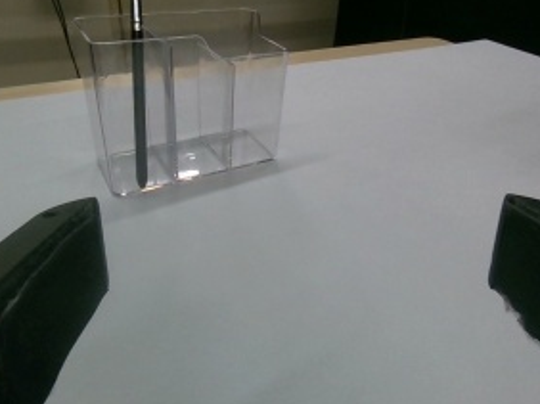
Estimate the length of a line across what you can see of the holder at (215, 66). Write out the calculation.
Physical span ≈ 11.4 cm
Edges: (176, 14), (198, 177)
Span in pixels = sqrt((198 - 176)^2 + (177 - 14)^2) = 164 px
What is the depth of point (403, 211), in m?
0.283
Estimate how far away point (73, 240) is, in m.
0.075
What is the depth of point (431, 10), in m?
1.362
